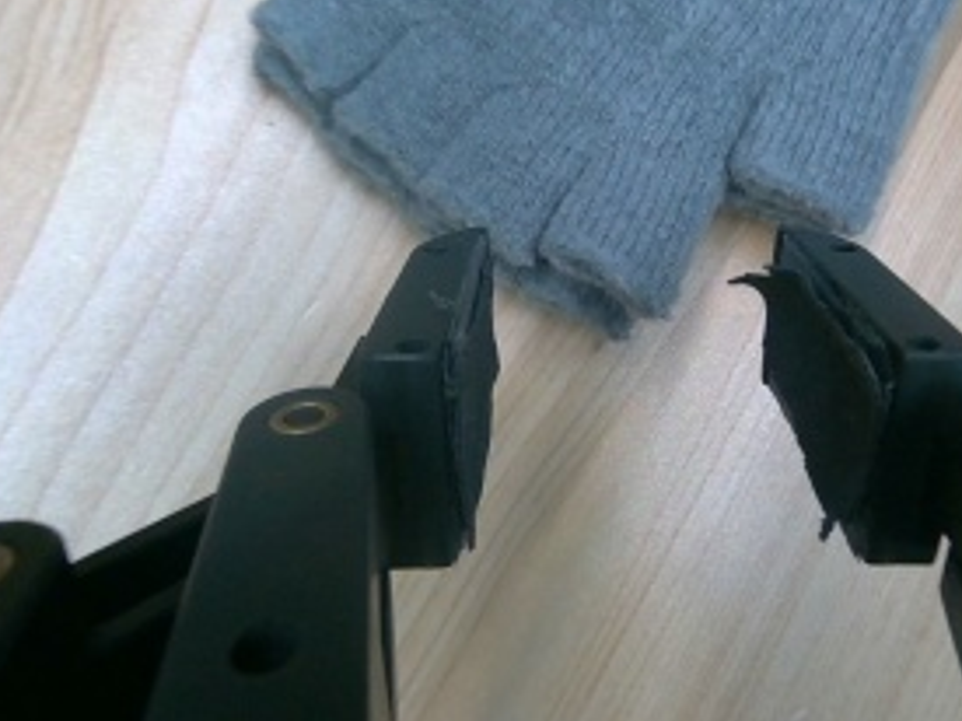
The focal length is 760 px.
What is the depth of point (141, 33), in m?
0.15
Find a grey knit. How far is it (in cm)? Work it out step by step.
Position in the image: (582, 57)
Edges: (306, 110), (904, 110)
Apparent span = 904 - 306 = 598 px
Real span: about 12.1 cm
Distance from the camera = focal length * real span / apparent span = 760 * 12.1 / 598 = 15.4 cm
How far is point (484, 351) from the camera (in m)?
0.10
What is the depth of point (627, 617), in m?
0.14
